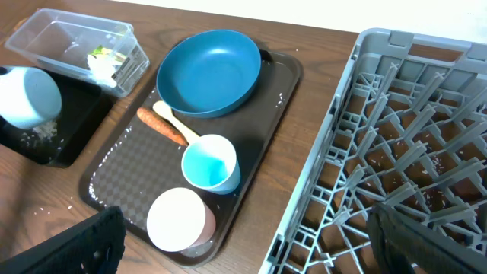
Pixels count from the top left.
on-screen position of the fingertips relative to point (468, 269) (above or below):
Above
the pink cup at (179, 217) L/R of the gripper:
Left
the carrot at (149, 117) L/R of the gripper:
Left
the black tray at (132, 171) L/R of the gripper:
Left
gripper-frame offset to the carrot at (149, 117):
17cm to the left, then 9cm down, then 36cm forward
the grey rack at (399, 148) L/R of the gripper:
Right
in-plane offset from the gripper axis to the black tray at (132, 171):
20cm to the left, then 17cm down
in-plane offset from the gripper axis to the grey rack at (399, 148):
23cm to the right, then 10cm down
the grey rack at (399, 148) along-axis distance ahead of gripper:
25cm
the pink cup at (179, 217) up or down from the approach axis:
Down
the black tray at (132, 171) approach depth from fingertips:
31cm
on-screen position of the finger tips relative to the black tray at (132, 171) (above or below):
Below
